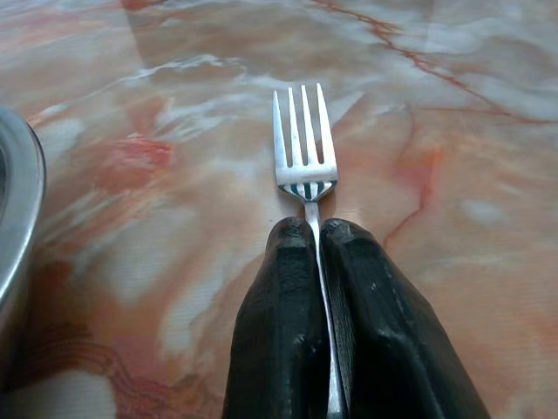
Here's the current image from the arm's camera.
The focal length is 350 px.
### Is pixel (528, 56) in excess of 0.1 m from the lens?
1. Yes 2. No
1

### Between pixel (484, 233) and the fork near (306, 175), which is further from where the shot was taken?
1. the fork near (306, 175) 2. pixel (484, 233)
1

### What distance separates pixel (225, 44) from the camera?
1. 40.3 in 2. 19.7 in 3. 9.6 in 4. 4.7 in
3

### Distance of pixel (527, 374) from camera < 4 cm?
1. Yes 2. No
2

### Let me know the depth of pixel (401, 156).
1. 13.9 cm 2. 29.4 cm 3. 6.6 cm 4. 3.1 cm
1

